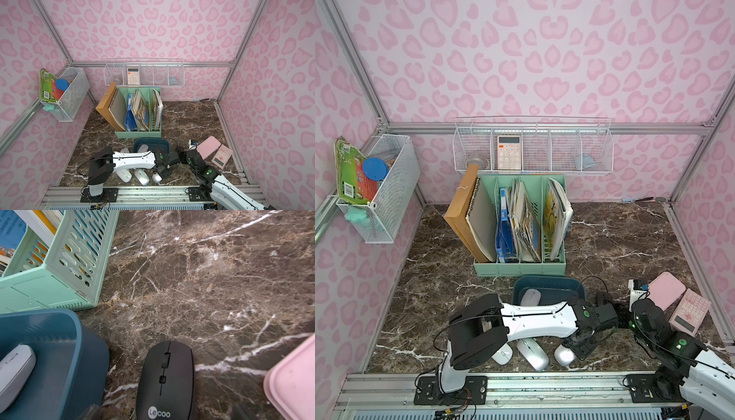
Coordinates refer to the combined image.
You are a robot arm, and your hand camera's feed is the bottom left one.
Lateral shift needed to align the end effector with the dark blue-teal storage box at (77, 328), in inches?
left by 3.5in
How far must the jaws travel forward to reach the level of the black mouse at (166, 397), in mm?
36mm
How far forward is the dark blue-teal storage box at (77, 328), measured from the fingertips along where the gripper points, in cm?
7.7cm
